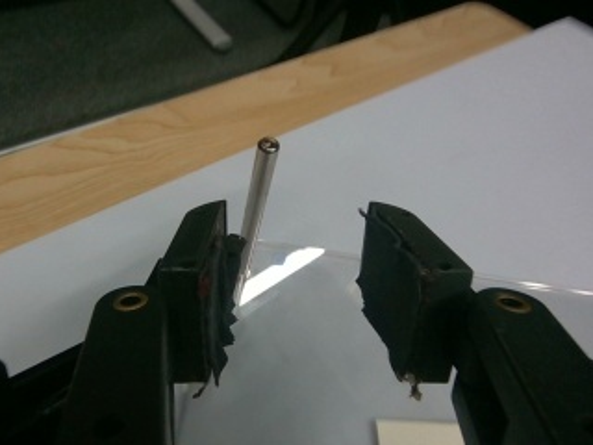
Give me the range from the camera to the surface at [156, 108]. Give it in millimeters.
233 millimeters
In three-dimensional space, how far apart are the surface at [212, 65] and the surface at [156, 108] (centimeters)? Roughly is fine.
118 centimeters
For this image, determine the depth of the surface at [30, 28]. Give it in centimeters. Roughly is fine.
122 centimeters
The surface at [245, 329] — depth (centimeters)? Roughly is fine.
15 centimeters
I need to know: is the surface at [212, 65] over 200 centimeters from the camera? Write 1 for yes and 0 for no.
0
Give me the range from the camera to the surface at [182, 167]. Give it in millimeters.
212 millimeters
